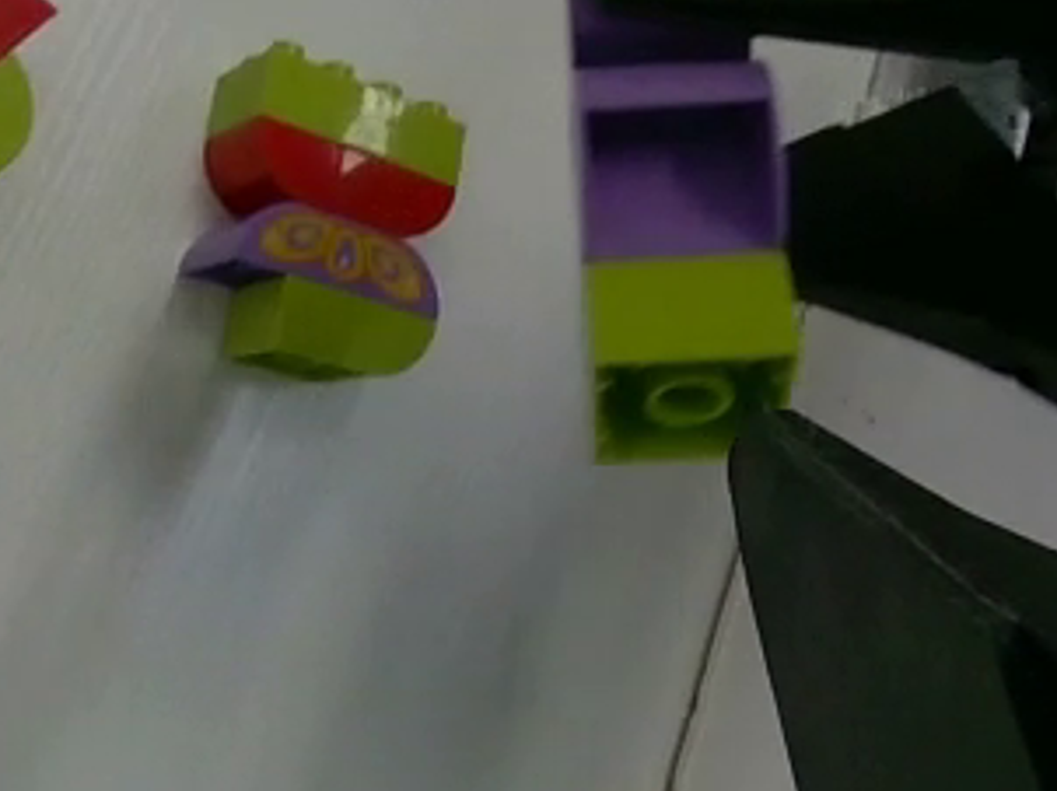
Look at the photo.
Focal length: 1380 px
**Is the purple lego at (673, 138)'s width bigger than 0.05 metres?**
No.

